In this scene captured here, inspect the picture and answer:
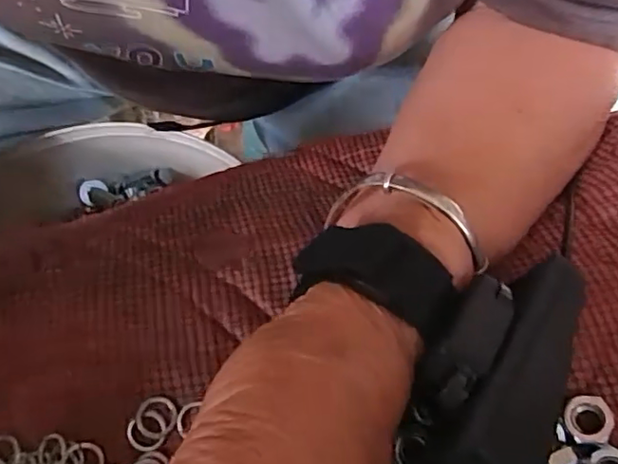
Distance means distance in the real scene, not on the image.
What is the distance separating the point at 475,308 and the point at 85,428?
0.144m

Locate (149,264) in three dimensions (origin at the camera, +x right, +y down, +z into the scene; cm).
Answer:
(-6.7, 1.4, 24.0)

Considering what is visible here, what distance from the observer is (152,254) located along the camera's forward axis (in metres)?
0.246

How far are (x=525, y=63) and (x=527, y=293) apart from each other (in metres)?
0.108

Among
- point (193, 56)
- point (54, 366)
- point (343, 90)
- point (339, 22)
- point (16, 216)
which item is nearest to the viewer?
point (54, 366)

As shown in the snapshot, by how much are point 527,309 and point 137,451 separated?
141 millimetres

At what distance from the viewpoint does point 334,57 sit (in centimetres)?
25.4

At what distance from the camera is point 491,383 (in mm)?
156

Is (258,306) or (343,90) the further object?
(343,90)

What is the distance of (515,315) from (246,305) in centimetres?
10.5

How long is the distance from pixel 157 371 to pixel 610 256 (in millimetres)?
176

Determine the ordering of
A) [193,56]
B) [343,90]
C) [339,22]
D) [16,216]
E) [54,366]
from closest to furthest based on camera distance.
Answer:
1. [54,366]
2. [339,22]
3. [193,56]
4. [343,90]
5. [16,216]

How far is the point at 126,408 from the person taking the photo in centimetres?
20.5

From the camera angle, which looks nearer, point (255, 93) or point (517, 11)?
point (517, 11)

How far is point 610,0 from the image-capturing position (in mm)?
231

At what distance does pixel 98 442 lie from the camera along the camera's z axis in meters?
0.204

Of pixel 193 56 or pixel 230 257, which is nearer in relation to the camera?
pixel 230 257

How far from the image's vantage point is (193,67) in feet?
0.917

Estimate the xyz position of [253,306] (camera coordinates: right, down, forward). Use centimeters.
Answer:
(-2.2, 3.0, 22.6)

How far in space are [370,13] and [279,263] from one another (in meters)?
0.111

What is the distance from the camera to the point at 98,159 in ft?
1.491

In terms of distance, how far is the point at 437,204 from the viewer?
18.9cm

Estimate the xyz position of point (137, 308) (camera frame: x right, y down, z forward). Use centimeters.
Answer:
(-6.7, 3.0, 22.2)
